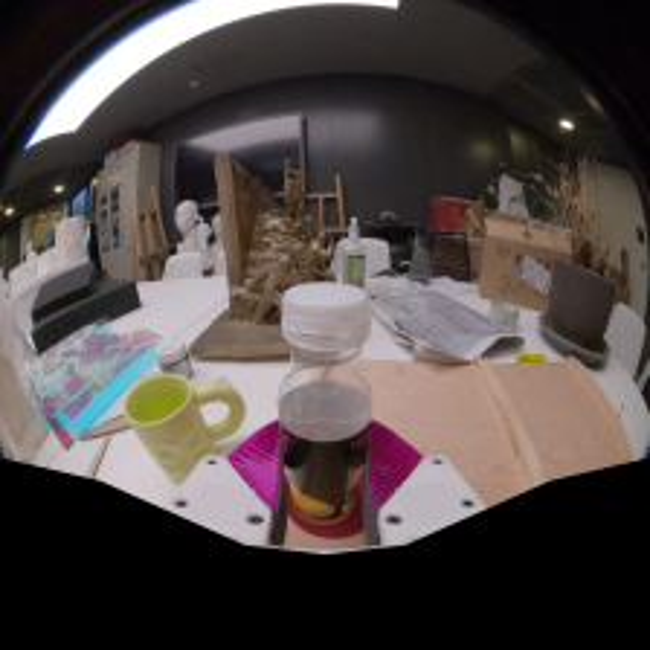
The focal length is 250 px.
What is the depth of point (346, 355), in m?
0.094
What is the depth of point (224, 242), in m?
0.480
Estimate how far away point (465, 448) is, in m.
0.232
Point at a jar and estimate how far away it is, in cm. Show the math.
Pixel: (326, 407)
Opposite edges: (280, 401), (369, 401)
Size in pixels = 369 - 280 = 89 px
Real size ≈ 3.8 cm
Depth = focal length × real size / size in pixels = 250 × 3.8 / 89 = 10.7 cm
